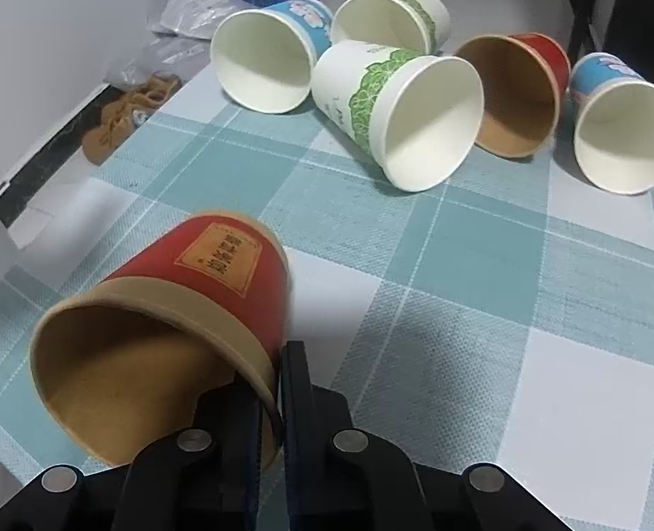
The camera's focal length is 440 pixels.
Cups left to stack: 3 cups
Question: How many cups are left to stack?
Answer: 3 cups

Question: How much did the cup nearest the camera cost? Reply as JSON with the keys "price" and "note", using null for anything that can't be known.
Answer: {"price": null, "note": "The photo can't tell the price of the cup."}

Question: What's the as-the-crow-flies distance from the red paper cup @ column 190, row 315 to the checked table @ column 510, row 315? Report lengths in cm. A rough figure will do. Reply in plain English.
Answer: 14 cm

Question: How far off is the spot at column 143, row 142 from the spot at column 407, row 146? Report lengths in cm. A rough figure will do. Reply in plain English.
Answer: They're about 16 cm apart.

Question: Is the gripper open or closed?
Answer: Closed, or nearly so

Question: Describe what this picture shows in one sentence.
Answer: A black gripper is at the rim of a red paper cup lying on a blue and white checked surface, with several more paper cups lying on their sides behind it.

